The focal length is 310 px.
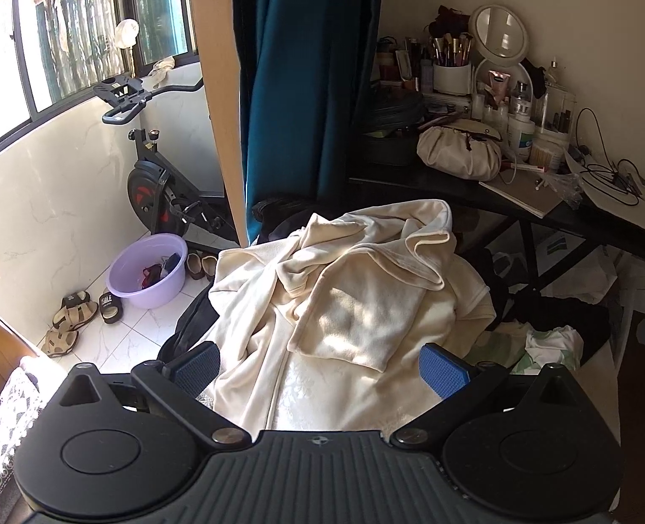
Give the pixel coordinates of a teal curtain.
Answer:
[300, 98]

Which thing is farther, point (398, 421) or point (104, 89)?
point (104, 89)

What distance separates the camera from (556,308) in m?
0.598

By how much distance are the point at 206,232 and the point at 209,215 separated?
39.4 centimetres

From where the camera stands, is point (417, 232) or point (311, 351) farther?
point (417, 232)

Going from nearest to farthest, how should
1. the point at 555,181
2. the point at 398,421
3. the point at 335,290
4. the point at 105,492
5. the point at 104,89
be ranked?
the point at 105,492 < the point at 398,421 < the point at 335,290 < the point at 555,181 < the point at 104,89

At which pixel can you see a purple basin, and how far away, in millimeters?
(148, 270), 1514 millimeters

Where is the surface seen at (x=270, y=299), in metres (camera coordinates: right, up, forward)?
(-0.074, -0.053, 0.439)

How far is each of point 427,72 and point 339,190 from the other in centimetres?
50.1

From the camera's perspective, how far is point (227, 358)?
0.439m

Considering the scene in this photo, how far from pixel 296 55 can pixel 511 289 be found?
0.985 meters

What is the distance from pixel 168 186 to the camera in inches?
53.32

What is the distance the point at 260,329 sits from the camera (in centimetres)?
42.6

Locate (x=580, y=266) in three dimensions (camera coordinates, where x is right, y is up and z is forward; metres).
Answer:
(0.877, -0.008, 0.798)

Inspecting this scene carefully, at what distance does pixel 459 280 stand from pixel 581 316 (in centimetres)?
46.0

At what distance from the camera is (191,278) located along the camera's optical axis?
1482 millimetres

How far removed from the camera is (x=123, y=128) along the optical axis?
144.0 cm

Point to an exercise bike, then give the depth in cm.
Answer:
(162,190), 134.4 cm

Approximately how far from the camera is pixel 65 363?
43.04 inches

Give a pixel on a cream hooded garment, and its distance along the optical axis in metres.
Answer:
(351, 304), 0.411 metres

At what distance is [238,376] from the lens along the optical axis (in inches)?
16.36
